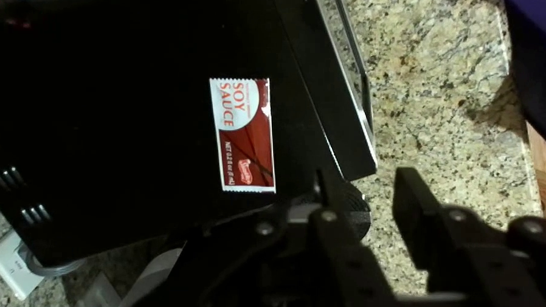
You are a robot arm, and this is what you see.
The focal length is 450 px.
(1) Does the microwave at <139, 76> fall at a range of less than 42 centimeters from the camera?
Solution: Yes.
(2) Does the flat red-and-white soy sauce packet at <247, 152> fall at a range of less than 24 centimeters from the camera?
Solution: No.
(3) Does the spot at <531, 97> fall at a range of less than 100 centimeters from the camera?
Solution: Yes.
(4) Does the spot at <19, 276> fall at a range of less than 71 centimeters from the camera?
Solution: Yes.
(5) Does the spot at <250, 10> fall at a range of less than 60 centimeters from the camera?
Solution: Yes.
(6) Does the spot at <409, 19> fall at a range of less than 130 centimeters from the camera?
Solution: Yes.
